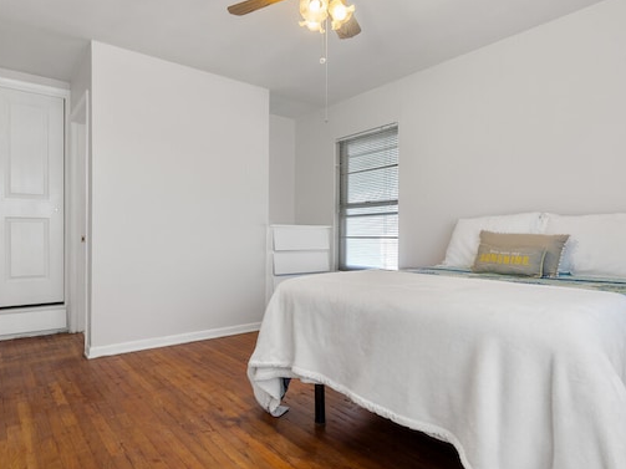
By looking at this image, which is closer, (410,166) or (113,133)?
(113,133)

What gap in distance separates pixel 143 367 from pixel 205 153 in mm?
1905

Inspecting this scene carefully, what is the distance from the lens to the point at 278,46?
10.4 ft

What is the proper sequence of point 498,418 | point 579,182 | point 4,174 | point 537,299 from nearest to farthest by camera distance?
point 498,418 < point 537,299 < point 579,182 < point 4,174

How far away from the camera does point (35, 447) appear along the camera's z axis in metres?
1.68

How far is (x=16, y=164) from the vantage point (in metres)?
3.59

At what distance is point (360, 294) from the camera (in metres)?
1.62

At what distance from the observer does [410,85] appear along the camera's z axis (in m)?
3.73

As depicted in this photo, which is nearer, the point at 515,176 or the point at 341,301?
the point at 341,301

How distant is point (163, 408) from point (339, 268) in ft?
9.63

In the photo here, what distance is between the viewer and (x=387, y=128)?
4.05 meters

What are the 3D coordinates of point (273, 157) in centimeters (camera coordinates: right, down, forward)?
(-51, -98, 505)

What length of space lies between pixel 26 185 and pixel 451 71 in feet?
13.0

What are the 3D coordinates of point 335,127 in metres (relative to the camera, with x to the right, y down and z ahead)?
(0.25, -1.24, 4.62)

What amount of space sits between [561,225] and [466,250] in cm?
59

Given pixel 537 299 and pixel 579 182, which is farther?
pixel 579 182

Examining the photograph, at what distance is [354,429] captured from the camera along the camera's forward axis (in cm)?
189

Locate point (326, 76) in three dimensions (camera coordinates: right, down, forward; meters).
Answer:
(0.13, -1.49, 3.78)

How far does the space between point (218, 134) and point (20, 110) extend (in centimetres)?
184

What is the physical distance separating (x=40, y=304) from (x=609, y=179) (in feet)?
15.4

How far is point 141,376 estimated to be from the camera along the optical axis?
2580 mm

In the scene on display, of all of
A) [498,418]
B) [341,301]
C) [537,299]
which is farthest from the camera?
[341,301]

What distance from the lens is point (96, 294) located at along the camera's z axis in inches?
119
